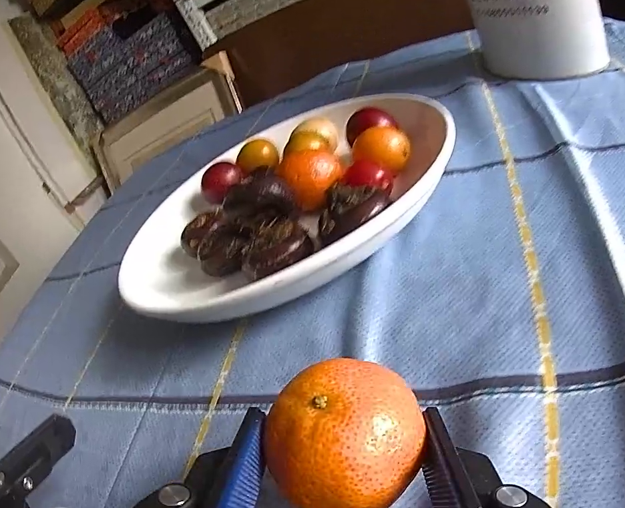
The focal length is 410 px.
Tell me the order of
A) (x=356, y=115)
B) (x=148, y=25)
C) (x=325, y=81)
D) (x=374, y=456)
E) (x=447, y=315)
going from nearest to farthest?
(x=374, y=456) → (x=447, y=315) → (x=356, y=115) → (x=325, y=81) → (x=148, y=25)

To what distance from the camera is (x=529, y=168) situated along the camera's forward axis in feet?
0.748

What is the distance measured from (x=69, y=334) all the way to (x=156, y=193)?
25.6cm

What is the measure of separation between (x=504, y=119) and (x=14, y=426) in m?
0.496

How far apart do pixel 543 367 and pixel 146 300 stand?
21.6 cm

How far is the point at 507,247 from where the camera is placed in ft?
0.611

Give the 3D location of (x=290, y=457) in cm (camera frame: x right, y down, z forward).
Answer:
(-0.6, 5.1, 9.4)

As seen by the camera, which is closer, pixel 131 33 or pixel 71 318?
pixel 71 318

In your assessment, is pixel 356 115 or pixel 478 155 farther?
pixel 356 115

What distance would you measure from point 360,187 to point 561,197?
11.1 cm

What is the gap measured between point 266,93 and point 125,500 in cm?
123.9

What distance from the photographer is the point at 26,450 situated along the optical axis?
12.5 centimetres

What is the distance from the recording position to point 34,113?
4.024 feet

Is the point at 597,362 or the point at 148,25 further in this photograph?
the point at 148,25

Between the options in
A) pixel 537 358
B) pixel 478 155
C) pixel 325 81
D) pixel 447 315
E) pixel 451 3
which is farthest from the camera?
pixel 451 3

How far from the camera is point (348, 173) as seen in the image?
244 mm

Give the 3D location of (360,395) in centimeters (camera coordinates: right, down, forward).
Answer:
(1.2, 3.6, 10.1)

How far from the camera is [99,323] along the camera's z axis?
1.075 ft

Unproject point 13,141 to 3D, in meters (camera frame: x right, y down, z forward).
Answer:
(-1.070, -0.447, 1.153)

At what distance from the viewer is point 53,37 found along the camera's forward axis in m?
1.280

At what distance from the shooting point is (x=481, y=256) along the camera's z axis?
7.48 inches

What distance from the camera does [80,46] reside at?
4.274ft

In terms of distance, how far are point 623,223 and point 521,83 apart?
0.230 meters
